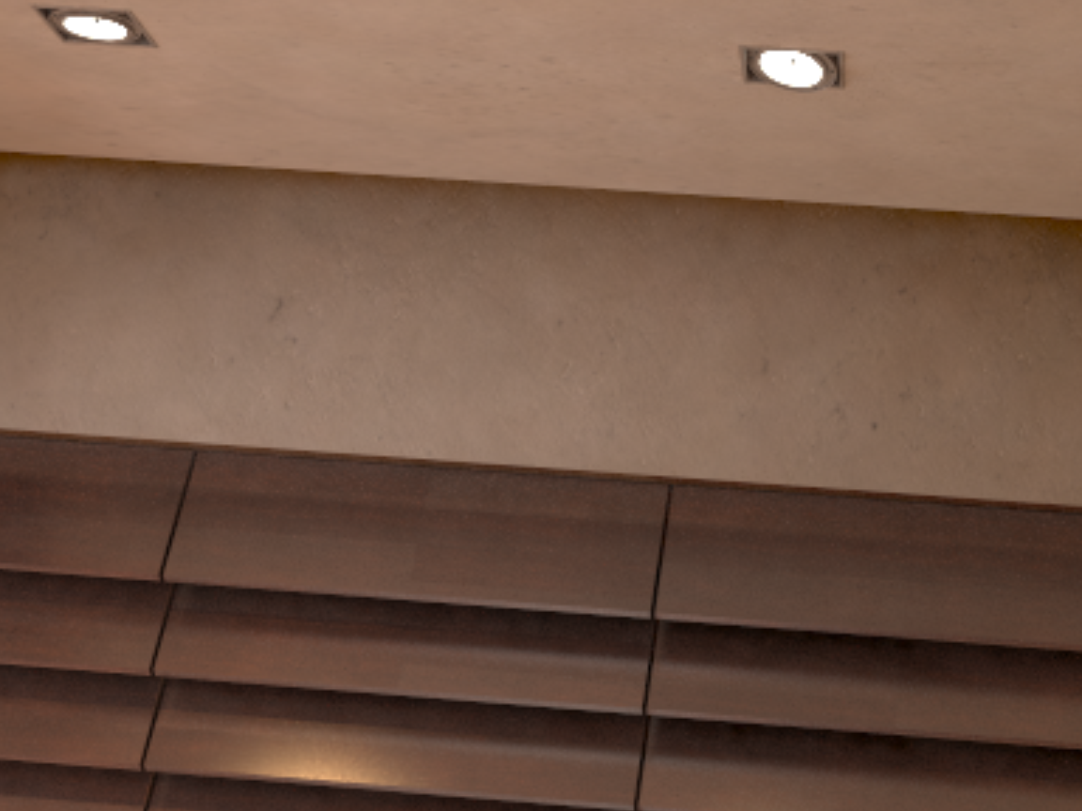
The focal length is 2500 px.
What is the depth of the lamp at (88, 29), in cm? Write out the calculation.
Opposite edges: (37, 9), (153, 44)
Actual size ≈ 19.8 cm
Size in the image = sqrt((153 - 37)^2 + (44 - 9)^2) = 121 px
Depth = focal length * actual size / size in the image = 2500 * 19.8 / 121 = 409.1 cm
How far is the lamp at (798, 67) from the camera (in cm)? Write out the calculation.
Opposite edges: (744, 70), (842, 70)
Actual size ≈ 15.8 cm
Size in the image = 842 - 744 = 98 px
Depth = focal length * actual size / size in the image = 2500 * 15.8 / 98 = 403.1 cm
